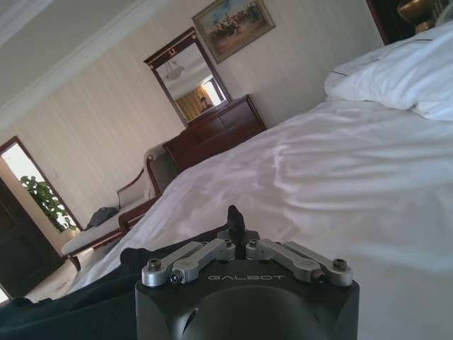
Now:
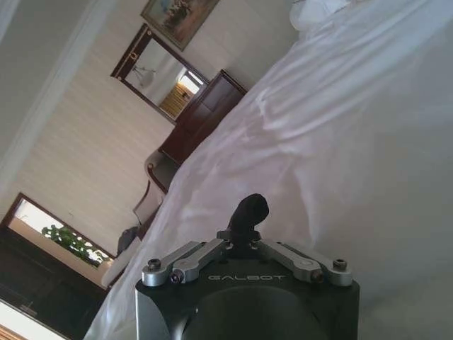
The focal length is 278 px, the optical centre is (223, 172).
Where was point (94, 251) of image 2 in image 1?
[63, 216]
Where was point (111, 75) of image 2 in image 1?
[144, 61]
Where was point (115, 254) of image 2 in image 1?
[84, 226]
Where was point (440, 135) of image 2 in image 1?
[395, 273]
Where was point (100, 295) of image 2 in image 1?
[54, 260]
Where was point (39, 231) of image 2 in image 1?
[18, 178]
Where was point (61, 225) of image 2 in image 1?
[42, 180]
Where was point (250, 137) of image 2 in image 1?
[259, 185]
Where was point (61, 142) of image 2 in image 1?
[73, 104]
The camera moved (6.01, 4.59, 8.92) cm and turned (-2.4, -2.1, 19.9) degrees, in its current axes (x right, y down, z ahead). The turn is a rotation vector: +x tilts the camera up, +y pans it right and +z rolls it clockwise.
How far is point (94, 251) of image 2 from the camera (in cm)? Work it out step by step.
In image 1: (63, 216)
Lens distortion: small
Corrected for the turn = (63, 216) rotated by (2.4, 2.1, -19.9) degrees = (99, 252)
Shift in x = 99 - 94 = 5 px, too small to triangulate
Depth ~ 472.7 cm
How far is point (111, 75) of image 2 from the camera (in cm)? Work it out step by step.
In image 1: (144, 61)
Lens distortion: small
Corrected for the turn = (144, 61) rotated by (2.4, 2.1, -19.9) degrees = (119, 81)
Shift in x = 119 - 111 = 8 px, too small to triangulate
Depth ~ 333.4 cm
